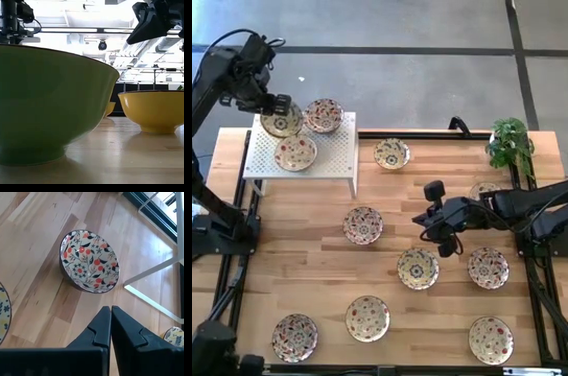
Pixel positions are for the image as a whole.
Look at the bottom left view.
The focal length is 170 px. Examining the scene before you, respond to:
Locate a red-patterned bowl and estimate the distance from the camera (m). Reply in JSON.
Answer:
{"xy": [89, 261], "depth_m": 0.339}

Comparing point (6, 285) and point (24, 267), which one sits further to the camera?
point (24, 267)

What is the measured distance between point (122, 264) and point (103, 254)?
9.9 centimetres

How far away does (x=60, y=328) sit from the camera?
0.275 metres

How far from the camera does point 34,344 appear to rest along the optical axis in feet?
0.807

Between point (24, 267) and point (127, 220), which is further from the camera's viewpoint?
point (127, 220)

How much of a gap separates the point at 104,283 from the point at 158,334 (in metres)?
0.205

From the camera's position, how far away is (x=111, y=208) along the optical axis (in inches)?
18.46

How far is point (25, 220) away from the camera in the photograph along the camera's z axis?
307 mm

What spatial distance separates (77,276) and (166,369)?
284 millimetres

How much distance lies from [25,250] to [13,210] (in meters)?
0.081

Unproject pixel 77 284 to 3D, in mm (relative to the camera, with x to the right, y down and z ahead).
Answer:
(-22, 1, 257)

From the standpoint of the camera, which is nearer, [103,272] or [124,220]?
[103,272]

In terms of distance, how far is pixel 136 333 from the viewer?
68 millimetres

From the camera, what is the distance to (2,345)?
0.224m

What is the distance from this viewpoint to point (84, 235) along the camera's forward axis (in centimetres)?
30.7

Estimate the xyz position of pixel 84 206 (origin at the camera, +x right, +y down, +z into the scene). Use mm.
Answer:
(-17, -193, 411)

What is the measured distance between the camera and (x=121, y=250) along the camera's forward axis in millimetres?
433
